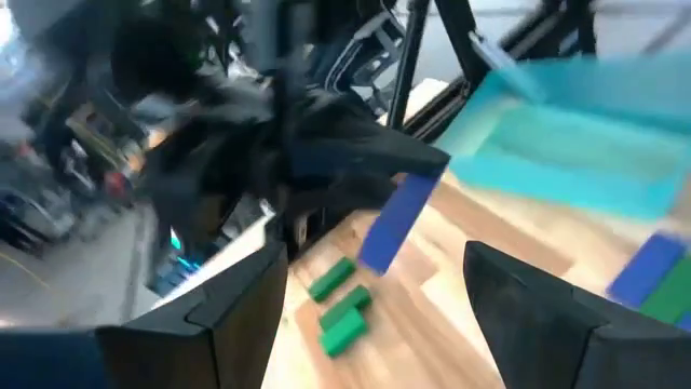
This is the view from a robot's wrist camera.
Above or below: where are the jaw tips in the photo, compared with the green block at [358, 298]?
Above.
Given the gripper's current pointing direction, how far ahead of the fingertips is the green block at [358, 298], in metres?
0.279 m.
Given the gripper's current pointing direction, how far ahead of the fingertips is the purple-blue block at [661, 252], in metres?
0.173 m.
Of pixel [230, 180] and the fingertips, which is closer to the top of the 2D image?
Pixel [230, 180].
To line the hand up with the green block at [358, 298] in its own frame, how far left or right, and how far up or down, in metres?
0.003 m right and 0.219 m down.
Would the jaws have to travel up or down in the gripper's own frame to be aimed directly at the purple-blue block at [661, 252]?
Down.
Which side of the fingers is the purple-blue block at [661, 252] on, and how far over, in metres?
0.264 m right.
